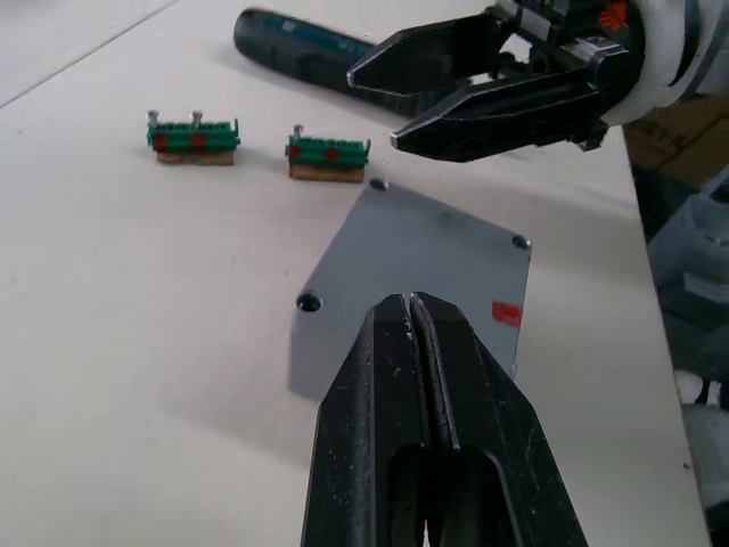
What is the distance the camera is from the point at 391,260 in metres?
0.161

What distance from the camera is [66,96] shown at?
266 millimetres

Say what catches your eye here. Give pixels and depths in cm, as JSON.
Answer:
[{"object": "lid", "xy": [422, 262], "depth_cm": 16.3}, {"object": "electric screwdriver", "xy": [297, 51], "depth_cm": 30.5}]

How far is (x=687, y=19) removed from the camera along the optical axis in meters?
0.160

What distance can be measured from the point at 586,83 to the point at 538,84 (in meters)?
0.019

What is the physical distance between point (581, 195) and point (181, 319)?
265 mm

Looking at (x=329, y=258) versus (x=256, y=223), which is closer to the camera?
(x=329, y=258)

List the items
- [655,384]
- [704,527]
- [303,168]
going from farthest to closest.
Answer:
[303,168] → [655,384] → [704,527]

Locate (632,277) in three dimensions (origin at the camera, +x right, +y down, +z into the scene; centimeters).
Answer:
(16.1, 0.4, 26.6)

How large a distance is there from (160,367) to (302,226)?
0.332 feet

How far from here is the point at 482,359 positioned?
0.070m

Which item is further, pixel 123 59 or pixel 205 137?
pixel 123 59

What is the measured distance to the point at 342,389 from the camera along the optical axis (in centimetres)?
6.7

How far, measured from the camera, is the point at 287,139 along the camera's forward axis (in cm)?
28.3

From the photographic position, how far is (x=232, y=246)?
0.729 ft

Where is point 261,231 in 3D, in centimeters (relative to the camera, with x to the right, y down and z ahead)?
(-5.4, -2.0, 23.2)

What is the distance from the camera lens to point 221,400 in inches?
6.83

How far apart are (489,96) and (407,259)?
0.203 feet
